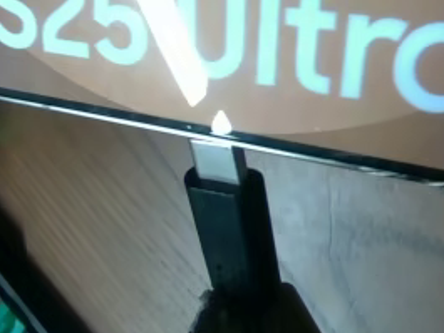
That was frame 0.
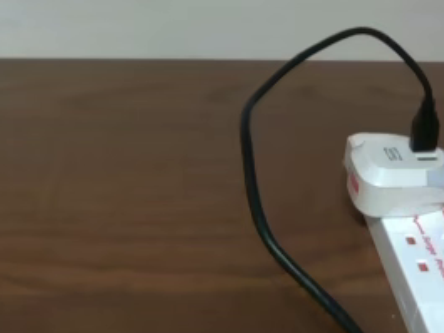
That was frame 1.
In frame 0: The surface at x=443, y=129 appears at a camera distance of 6 cm.
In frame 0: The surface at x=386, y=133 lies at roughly 7 cm from the camera.
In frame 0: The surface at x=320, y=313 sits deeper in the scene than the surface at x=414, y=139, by 19 cm.
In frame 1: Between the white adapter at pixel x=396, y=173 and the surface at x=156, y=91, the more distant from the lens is the surface at x=156, y=91.
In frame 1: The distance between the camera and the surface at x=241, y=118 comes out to 49 cm.
